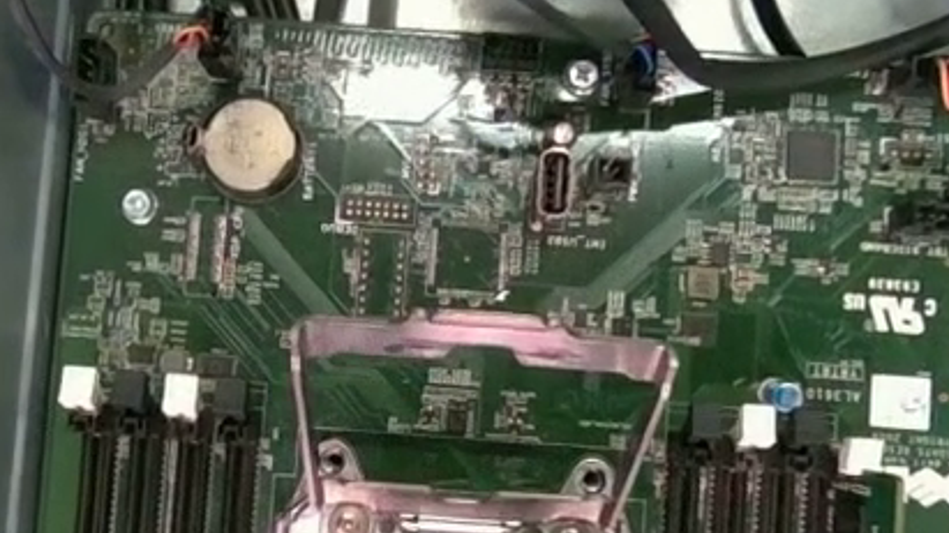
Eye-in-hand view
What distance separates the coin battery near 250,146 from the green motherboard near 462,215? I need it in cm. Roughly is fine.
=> around 5 cm
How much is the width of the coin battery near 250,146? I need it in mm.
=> around 22 mm
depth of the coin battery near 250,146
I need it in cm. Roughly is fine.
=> around 20 cm
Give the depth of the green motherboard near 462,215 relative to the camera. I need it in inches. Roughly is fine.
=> around 8 in
